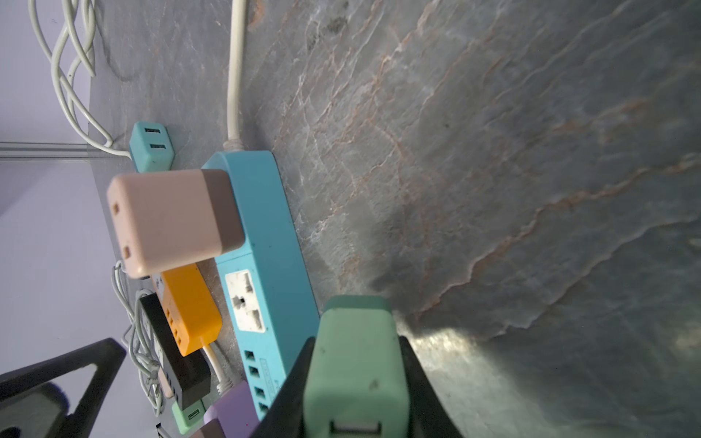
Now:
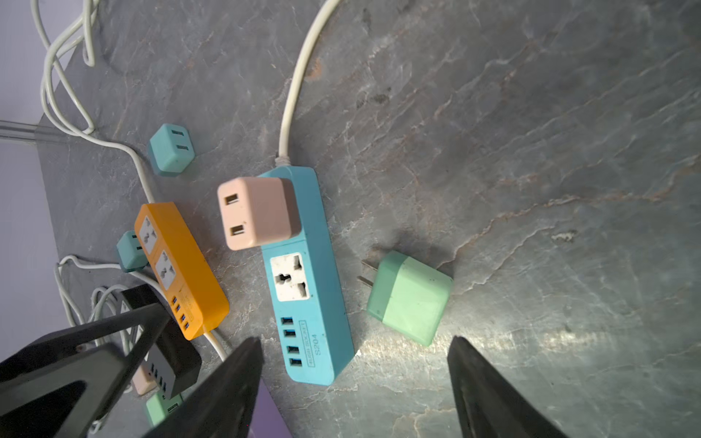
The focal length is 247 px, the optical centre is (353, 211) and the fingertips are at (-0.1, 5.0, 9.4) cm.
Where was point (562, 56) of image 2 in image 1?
out of view
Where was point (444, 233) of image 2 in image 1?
[450, 236]
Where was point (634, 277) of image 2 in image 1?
out of view
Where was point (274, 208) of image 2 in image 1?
[185, 215]
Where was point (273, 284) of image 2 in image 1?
[232, 308]
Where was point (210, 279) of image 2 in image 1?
[200, 290]
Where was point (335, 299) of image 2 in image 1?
[306, 329]
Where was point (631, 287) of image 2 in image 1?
out of view
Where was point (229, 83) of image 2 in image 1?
[186, 61]
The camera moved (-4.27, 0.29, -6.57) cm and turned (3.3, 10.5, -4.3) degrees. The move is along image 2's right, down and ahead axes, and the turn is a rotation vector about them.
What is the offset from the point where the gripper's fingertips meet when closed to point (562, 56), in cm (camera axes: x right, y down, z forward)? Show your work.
In image 1: out of view, so can't triangulate
Depth by eye ~ 13.1 cm
Right of the camera ~ 11.2 cm
Down from the camera ~ -7.8 cm
From the fingertips = (right, down, depth) - fingertips = (11.2, -7.8, 13.1) - (-0.1, 5.0, 9.4) = (11.3, -12.8, 3.7) cm
Is that point where the fingertips would close? no
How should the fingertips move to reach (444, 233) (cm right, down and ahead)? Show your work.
In image 1: (450, 236)
Lens distortion: small
With the camera's turn undone = (450, 236) rotated by (-3.3, -10.5, 4.3) degrees = (399, 254)
Disparity in x = 399 - 444 = -45 px
Pixels from centre = 399 - 353 = 46 px
Depth = (focal length * move right - pixels from centre * move ahead) / disparity = (247 * (-4.27) - 46 * (-6.57)) / (-45) = (-1054.69 - (-302.22)) / (-45) = -752.47 / (-45) = 16.7 cm
Right of the camera = (x - centre x) * depth / focal length = (444 - 353) * 16.7 / 247 = 6.2 cm
Down from the camera = (y - centre y) * depth / focal length = (233 - 211) * 16.7 / 247 = 1.5 cm
From the fingertips = (right, down, depth) - fingertips = (6.2, 1.5, 16.7) - (-0.1, 5.0, 9.4) = (6.3, -3.5, 7.3) cm
Is that point where the fingertips would close? no
